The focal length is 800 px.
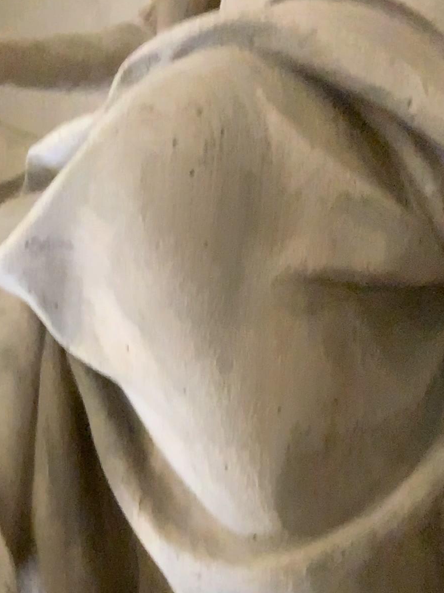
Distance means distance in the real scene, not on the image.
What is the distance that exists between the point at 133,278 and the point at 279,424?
236mm

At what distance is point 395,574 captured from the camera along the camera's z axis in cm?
103

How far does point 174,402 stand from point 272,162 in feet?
0.98

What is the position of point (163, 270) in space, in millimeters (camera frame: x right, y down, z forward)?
(-65, -28, 897)

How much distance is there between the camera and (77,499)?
1.17 meters

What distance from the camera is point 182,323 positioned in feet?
2.96

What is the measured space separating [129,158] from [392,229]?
33 centimetres

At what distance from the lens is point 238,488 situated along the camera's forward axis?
93cm

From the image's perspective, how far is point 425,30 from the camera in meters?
1.37

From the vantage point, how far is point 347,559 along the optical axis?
0.93 meters

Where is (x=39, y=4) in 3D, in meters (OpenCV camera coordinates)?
(-0.66, -1.06, 3.02)

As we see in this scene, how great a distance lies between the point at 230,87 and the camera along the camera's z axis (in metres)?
0.95

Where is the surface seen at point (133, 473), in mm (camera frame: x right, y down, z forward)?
(-120, 239, 1083)

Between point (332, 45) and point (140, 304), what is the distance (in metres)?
0.39

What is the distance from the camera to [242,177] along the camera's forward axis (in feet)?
3.01

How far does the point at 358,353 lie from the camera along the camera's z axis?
1.00m
